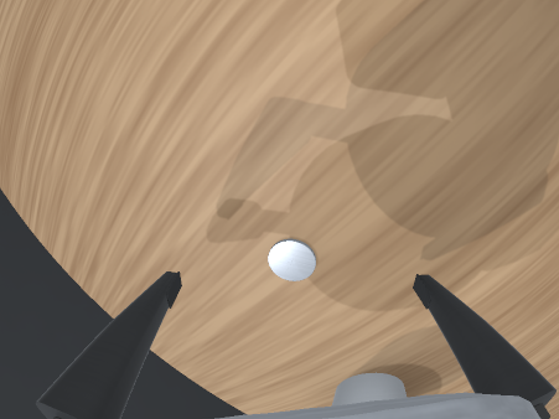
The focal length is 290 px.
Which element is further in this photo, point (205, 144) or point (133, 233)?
point (133, 233)

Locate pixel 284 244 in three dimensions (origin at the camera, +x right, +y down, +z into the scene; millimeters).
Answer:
(2, 16, 129)

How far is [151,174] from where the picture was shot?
0.431ft

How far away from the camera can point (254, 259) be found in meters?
0.14

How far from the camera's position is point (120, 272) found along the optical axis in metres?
0.17

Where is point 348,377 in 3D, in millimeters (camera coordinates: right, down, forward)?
(45, 108, 162)

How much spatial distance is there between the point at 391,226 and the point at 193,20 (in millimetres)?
120

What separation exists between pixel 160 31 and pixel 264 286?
0.431 feet

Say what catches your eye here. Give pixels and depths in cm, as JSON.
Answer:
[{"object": "coin", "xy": [291, 259], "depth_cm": 13.1}]

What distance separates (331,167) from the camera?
0.371 ft

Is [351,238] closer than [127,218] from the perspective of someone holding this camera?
Yes

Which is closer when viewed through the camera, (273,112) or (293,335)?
(273,112)

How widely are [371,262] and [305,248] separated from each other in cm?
3.1

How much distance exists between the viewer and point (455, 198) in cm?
10.6

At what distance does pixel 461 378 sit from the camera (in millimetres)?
146

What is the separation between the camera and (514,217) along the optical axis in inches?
4.01

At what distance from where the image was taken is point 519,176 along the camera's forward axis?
0.311 ft

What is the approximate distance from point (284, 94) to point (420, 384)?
0.19 meters
